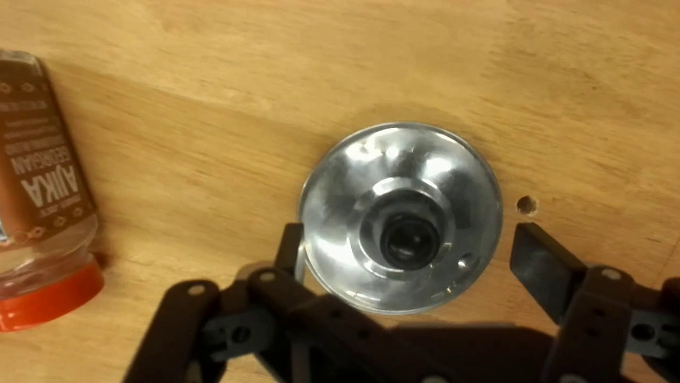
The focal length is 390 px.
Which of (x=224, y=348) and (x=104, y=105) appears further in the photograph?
(x=104, y=105)

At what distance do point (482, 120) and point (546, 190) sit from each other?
47 mm

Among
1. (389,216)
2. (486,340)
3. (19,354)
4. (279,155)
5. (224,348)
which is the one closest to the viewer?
(486,340)

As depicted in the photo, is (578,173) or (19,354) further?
(19,354)

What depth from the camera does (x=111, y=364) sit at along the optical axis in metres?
0.215

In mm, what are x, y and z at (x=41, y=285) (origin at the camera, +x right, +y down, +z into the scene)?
(-120, 37, 156)

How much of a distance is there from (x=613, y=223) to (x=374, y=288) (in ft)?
0.397

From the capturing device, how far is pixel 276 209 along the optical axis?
0.620 feet

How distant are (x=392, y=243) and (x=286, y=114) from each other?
0.245ft

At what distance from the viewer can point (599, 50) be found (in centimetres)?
16.9

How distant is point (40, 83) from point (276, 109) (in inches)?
3.95

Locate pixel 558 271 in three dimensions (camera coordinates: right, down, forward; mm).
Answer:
(72, 26, 129)

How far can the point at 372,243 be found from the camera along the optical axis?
0.168 m

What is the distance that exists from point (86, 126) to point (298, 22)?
0.353 ft

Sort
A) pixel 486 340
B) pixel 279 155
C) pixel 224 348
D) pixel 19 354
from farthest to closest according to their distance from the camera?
pixel 19 354
pixel 279 155
pixel 224 348
pixel 486 340

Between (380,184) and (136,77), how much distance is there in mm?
117

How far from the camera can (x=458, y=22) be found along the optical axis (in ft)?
0.544

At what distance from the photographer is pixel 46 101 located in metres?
0.168

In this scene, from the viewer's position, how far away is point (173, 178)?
18.5cm

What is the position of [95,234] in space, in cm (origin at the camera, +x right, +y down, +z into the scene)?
(-12.1, 2.0, 19.3)

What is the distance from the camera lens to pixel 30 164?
0.155 metres

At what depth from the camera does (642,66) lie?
17.0cm
